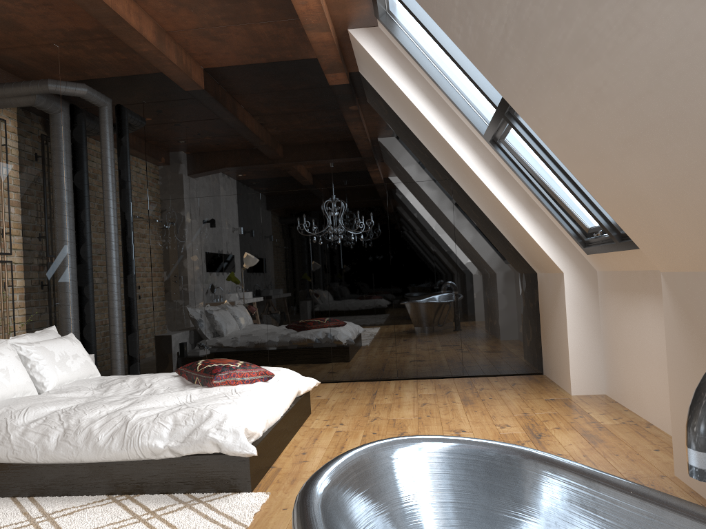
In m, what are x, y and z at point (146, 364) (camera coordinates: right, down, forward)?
(-2.19, 1.06, 6.48)

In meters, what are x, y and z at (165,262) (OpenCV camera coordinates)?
(-1.98, -0.03, 6.48)

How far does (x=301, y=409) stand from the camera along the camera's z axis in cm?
447

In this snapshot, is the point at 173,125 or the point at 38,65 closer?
the point at 38,65

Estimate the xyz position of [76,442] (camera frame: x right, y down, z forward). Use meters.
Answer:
(-1.44, 0.93, 3.18)

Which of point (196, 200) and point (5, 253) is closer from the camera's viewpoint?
point (5, 253)

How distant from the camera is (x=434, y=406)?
4.85m

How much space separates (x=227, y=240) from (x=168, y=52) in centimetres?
192

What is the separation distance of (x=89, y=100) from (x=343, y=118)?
8.31ft

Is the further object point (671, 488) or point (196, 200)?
point (196, 200)

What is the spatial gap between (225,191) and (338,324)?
1828 mm

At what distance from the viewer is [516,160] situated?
4746 millimetres

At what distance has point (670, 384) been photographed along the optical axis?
2.99m

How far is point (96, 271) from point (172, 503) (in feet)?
13.8

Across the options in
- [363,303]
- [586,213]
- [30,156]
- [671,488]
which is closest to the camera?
[671,488]

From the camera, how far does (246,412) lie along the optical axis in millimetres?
3395

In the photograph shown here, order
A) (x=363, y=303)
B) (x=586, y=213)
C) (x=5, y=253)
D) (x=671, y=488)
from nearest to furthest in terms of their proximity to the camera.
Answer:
(x=671, y=488), (x=586, y=213), (x=5, y=253), (x=363, y=303)

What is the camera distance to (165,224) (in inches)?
255

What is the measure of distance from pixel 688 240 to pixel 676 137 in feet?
2.21

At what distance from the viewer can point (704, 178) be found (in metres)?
2.01

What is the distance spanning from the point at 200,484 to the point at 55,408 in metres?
1.12

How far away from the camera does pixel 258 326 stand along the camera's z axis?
637cm

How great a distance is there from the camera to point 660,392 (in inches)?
149
